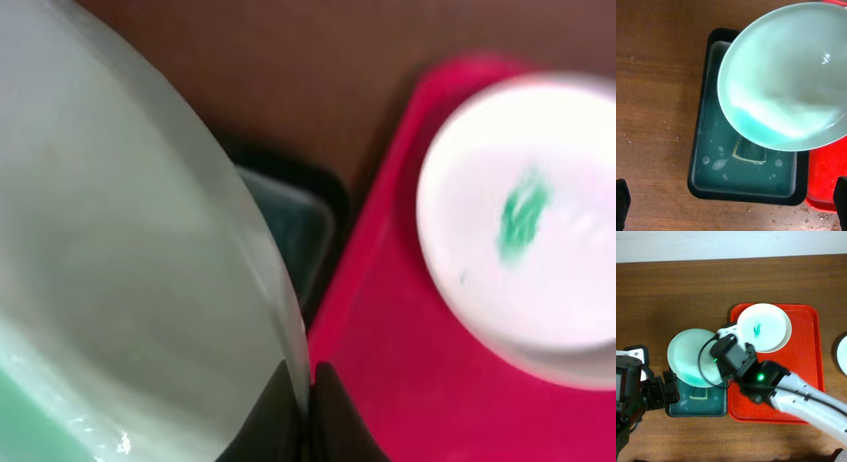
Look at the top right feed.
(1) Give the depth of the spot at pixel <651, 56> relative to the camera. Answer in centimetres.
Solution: 35.6
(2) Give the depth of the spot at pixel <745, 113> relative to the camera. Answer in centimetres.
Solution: 26.5
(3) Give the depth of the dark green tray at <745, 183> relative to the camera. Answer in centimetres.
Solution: 34.3
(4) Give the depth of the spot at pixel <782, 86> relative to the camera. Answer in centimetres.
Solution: 25.1
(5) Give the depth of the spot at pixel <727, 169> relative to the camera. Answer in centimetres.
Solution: 34.2
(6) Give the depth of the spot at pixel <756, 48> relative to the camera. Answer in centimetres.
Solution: 22.3
